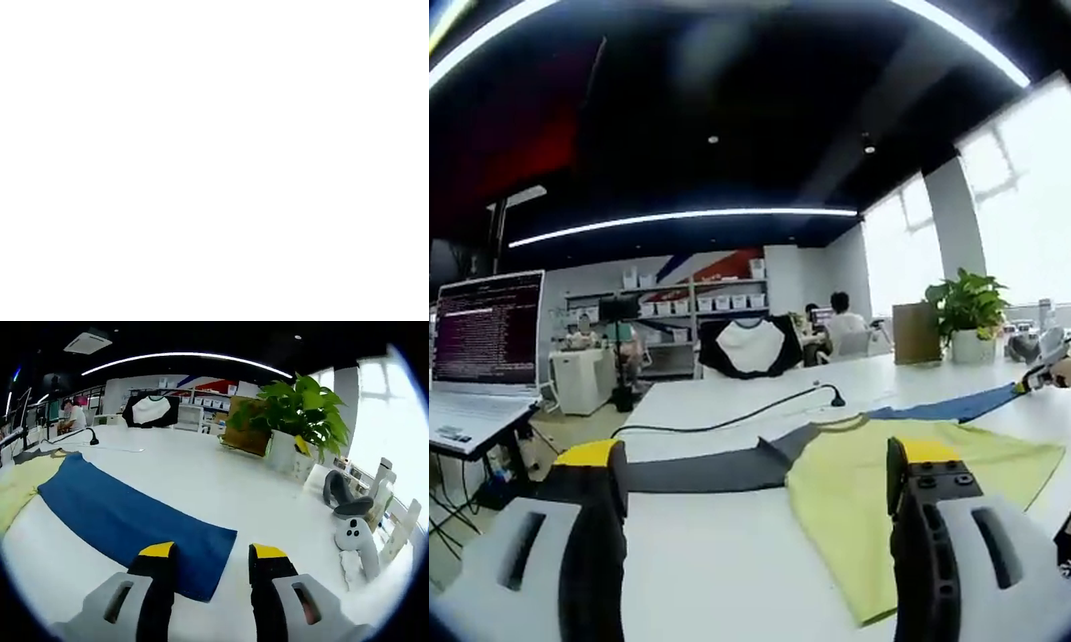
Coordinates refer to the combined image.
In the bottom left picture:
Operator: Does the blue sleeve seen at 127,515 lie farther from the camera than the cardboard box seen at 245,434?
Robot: No.
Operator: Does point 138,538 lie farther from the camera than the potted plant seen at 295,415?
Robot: No.
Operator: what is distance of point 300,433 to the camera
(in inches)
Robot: Approximately 14.5 in.
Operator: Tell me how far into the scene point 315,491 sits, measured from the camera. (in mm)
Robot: Approximately 347 mm.
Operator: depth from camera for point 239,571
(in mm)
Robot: Approximately 110 mm.
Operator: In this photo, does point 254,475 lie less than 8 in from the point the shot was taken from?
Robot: No.
